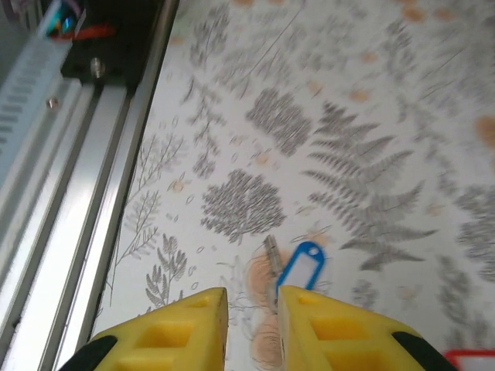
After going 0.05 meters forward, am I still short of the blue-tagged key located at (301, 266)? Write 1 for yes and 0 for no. 1
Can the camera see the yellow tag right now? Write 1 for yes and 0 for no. 0
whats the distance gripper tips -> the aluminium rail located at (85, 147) ~0.218 meters
